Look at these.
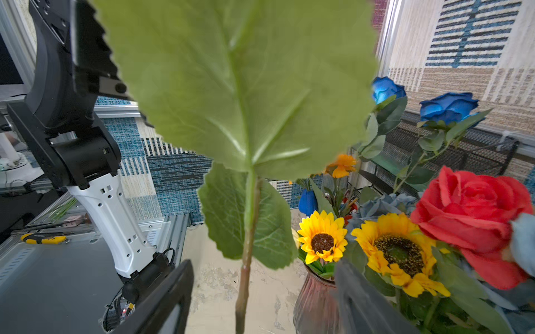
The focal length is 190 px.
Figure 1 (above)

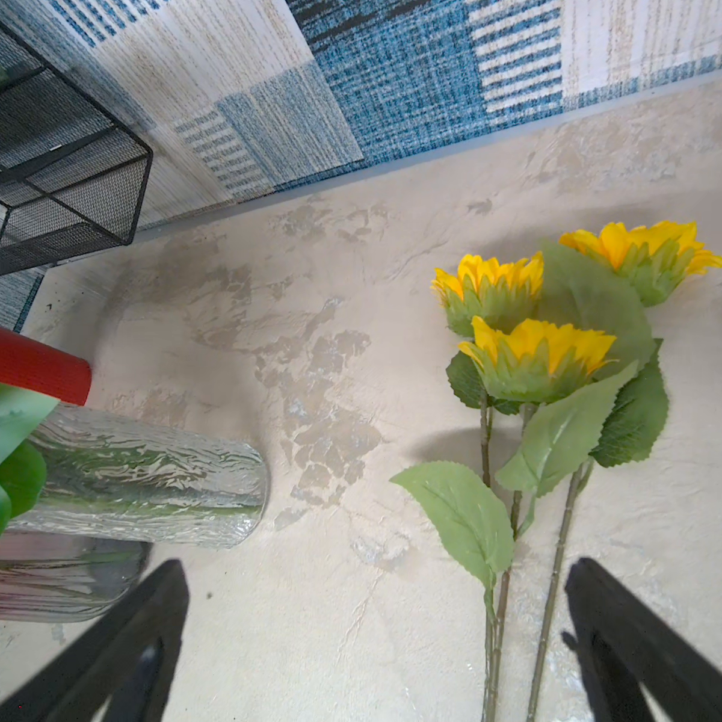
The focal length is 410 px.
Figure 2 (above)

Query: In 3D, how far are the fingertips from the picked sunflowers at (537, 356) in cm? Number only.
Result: 16.4
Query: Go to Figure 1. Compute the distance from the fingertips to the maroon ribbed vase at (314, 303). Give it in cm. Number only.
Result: 33.4
